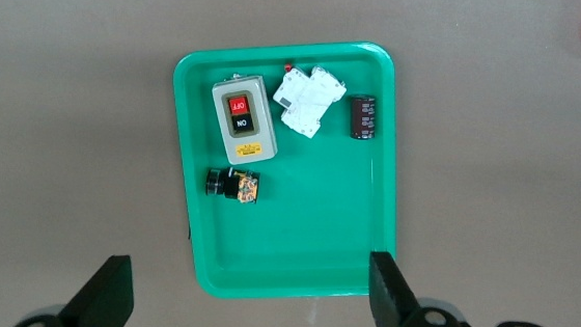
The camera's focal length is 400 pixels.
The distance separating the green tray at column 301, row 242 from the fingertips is 405 mm.
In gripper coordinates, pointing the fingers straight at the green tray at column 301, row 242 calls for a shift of 41 mm right and 153 mm down.
